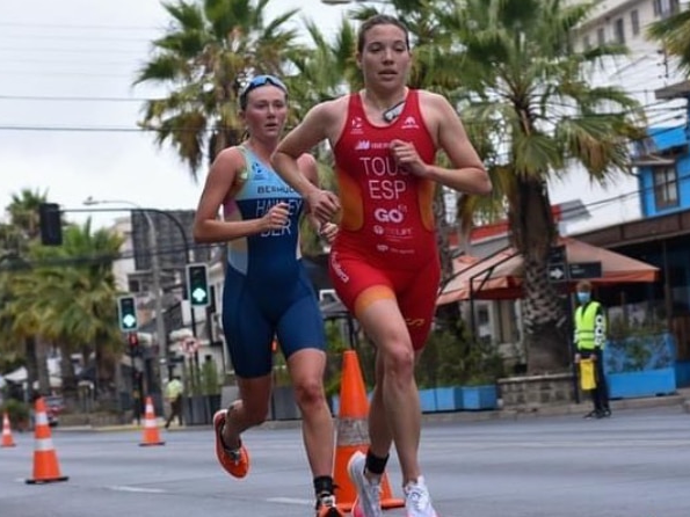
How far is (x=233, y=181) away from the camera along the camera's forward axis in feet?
27.6

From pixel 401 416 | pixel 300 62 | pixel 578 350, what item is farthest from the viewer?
pixel 300 62

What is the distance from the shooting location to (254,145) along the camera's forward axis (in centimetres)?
856

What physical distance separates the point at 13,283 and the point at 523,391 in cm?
4368

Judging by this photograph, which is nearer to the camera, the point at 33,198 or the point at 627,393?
the point at 627,393

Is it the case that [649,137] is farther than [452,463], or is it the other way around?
[649,137]

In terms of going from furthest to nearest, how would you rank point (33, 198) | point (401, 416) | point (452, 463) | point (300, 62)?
point (33, 198) > point (300, 62) > point (452, 463) > point (401, 416)

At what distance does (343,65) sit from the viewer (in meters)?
32.6

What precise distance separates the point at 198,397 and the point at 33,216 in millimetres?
33261

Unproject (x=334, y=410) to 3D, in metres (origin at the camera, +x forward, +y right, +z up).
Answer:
(35.69, -0.22, -3.14)

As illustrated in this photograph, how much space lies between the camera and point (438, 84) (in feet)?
102

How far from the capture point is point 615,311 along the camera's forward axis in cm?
3890

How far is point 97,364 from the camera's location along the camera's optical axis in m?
68.5

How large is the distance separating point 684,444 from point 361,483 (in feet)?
24.1

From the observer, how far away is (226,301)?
8.42 m

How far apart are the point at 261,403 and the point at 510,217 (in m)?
22.5

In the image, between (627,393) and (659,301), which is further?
(659,301)

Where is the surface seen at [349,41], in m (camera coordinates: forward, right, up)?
(32.75, 0.09, 4.12)

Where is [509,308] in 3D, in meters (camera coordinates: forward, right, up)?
(46.60, 4.43, -1.36)

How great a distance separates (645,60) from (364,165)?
4306cm

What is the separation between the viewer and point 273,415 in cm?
3793

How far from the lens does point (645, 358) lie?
2978 cm

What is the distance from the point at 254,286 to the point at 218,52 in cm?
3126
